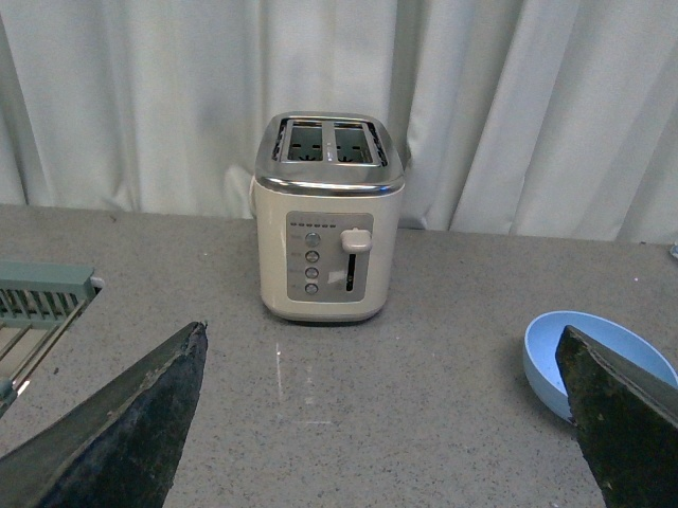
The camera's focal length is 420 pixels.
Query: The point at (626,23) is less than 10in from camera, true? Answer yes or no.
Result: no
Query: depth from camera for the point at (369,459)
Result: 14.1in
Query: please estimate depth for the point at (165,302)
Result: 20.4in
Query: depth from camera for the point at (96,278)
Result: 21.8in
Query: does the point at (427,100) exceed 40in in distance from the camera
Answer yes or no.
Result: no
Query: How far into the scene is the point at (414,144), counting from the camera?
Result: 23.8in
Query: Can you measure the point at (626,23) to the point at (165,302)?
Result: 26.8in
